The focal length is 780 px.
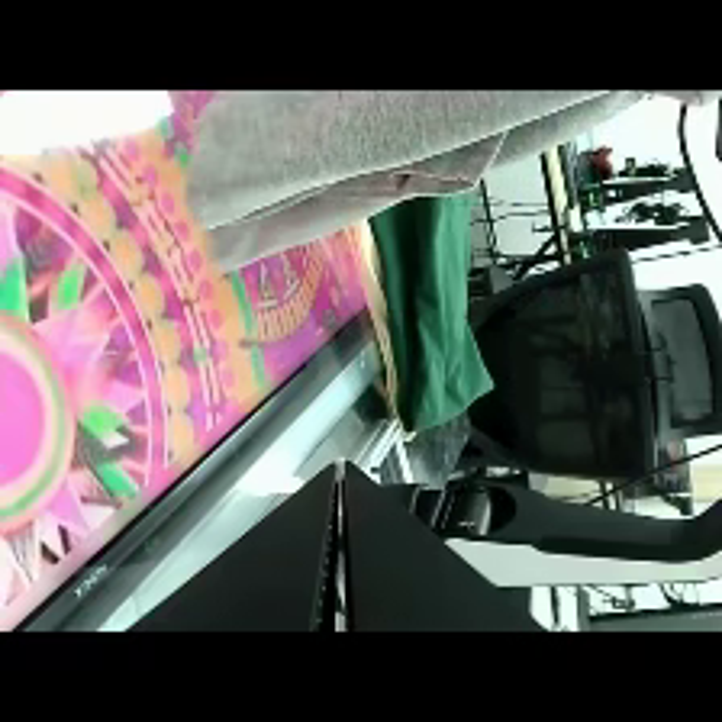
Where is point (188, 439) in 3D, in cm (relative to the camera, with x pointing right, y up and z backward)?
(-11.3, -5.1, -59.2)

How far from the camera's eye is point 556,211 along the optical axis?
2.416 meters

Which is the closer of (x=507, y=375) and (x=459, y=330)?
(x=459, y=330)

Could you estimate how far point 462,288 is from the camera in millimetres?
968

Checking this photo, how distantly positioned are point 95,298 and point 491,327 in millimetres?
1313

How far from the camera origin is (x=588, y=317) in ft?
5.254

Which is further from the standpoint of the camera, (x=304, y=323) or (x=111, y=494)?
(x=304, y=323)

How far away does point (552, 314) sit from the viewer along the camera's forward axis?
1.645m

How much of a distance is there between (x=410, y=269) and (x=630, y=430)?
0.882 metres

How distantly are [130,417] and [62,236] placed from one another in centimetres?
12.9

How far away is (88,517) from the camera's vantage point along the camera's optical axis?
19.25 inches

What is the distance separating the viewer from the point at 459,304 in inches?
37.93

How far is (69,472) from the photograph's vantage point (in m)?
0.479

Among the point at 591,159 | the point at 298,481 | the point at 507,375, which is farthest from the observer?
the point at 591,159

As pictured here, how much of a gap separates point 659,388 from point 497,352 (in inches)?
13.69

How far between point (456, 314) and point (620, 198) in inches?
87.02

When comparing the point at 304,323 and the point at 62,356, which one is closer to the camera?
the point at 62,356

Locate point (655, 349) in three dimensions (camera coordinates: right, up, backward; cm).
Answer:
(63.1, 4.6, -153.0)

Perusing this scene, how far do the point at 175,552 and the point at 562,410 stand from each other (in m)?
1.255

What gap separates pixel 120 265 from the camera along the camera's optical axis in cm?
54.5

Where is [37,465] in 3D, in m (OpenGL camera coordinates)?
(-0.177, -0.055, -0.457)

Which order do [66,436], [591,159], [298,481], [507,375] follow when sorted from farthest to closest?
1. [591,159]
2. [507,375]
3. [298,481]
4. [66,436]

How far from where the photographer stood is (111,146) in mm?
549
